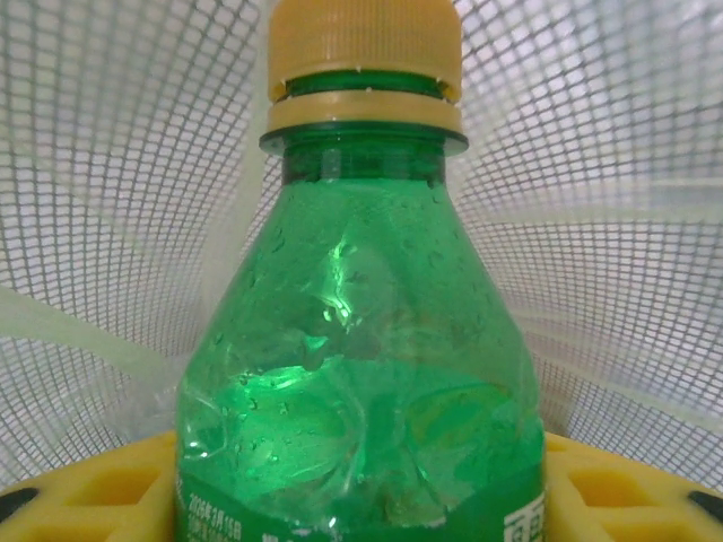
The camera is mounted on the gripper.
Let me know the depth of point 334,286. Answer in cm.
Around 6.1 cm.
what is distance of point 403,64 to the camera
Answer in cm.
6.4 cm.
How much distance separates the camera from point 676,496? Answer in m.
The depth is 0.062 m.
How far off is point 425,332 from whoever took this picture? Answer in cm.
Somewhere near 6.0 cm.
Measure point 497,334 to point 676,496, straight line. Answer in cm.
Estimated: 3.3 cm.
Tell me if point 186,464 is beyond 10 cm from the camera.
No
